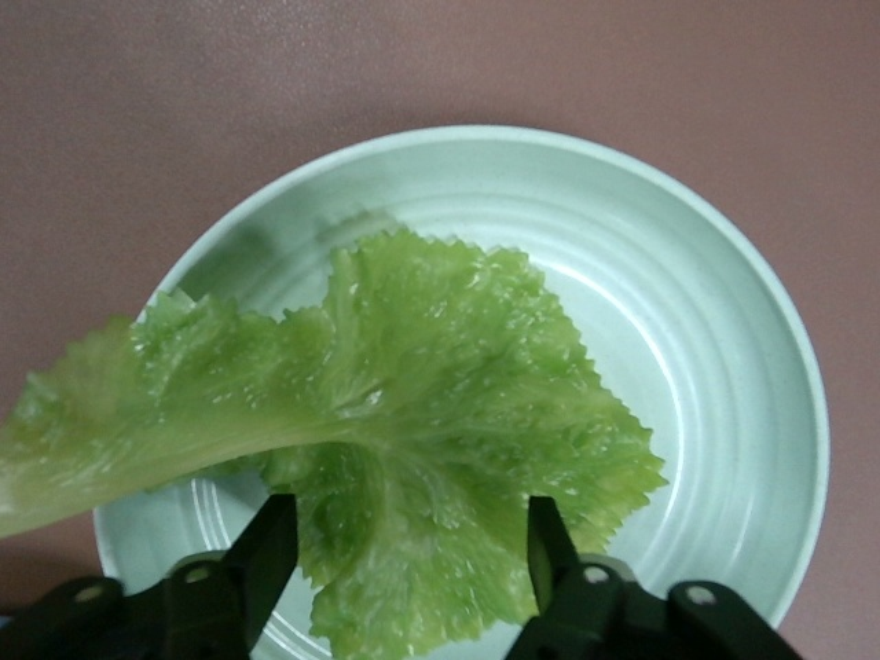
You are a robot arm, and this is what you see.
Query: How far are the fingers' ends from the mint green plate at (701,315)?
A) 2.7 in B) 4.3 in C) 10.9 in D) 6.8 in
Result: B)
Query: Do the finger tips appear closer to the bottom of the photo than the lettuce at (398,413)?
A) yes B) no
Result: A)
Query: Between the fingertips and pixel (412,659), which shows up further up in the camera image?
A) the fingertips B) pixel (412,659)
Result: A)
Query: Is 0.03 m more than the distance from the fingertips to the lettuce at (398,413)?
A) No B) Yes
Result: A)
